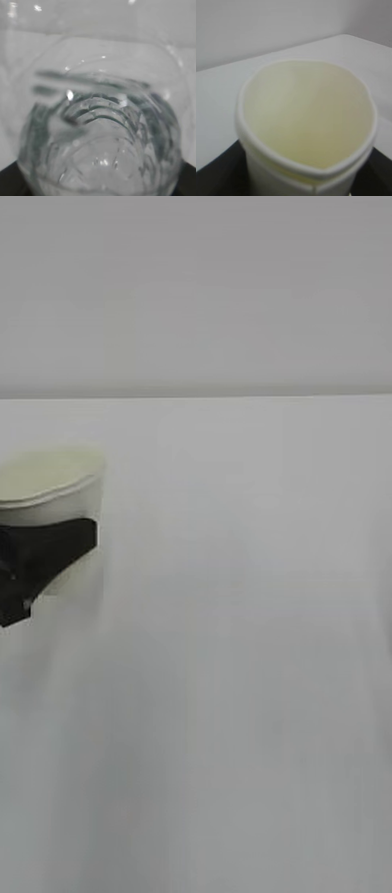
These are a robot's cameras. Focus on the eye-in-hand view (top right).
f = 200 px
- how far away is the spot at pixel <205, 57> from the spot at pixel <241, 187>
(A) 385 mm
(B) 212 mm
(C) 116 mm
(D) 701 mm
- A
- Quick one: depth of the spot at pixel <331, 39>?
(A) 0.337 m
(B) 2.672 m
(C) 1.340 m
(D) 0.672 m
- D
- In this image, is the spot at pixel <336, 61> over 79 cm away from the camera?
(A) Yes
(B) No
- B
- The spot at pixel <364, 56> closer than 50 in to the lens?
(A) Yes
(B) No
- A
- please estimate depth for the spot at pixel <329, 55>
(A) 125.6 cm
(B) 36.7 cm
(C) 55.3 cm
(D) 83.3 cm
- C
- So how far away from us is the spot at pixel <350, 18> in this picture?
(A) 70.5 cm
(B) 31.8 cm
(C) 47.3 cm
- A
